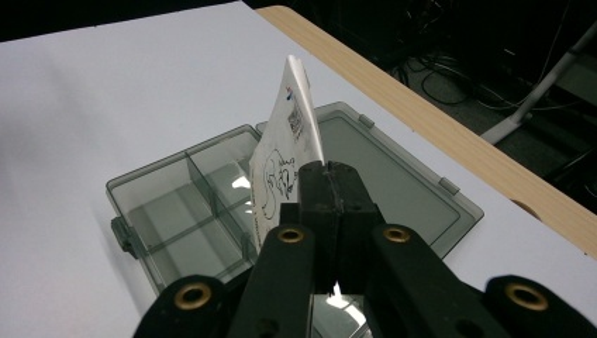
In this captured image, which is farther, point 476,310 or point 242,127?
point 242,127

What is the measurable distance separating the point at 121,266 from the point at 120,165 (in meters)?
0.104

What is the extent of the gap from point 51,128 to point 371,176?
330 mm

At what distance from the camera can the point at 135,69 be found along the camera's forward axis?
1.271ft

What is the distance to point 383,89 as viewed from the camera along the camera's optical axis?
1.479 ft

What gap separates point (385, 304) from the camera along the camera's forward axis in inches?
2.58

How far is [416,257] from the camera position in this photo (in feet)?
0.204

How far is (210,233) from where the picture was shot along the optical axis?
0.842ft

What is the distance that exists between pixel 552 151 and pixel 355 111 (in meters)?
1.462

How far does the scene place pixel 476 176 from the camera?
33.3 cm

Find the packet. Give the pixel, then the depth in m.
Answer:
[282,149], 0.130 m

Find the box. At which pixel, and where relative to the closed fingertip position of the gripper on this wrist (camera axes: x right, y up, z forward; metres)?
(183, 211), offset (-0.109, -0.032, 0.155)

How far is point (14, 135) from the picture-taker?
11.78 inches

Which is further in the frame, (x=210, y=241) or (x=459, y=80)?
(x=459, y=80)

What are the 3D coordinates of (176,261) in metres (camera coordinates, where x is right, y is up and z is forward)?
(-0.095, -0.073, 0.239)

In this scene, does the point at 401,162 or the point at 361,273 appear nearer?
the point at 361,273

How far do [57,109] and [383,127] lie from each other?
0.367 meters

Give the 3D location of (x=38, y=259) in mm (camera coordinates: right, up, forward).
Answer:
(-194, -69, 228)

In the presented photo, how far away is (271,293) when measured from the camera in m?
0.053
